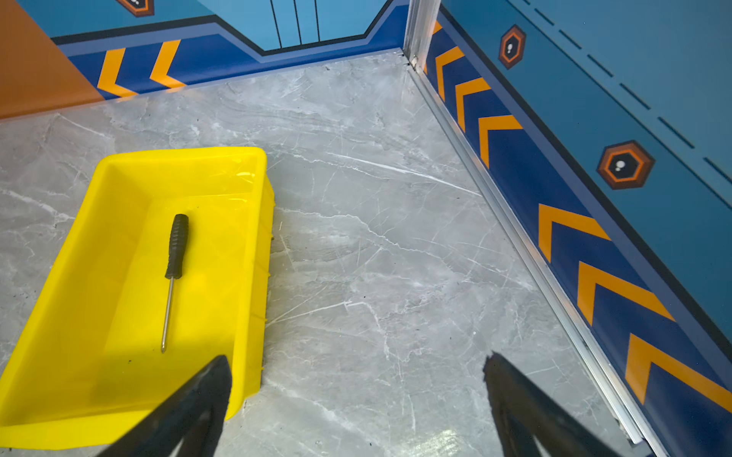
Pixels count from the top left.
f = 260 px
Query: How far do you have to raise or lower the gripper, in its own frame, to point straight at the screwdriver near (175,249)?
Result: 2.5 inches down
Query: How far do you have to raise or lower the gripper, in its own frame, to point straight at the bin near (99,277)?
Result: 2.8 inches down
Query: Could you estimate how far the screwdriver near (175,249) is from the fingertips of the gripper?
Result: 11.3 inches
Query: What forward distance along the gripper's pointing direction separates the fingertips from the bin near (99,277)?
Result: 5.6 inches
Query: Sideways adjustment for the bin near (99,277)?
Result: 10.3 inches to the left
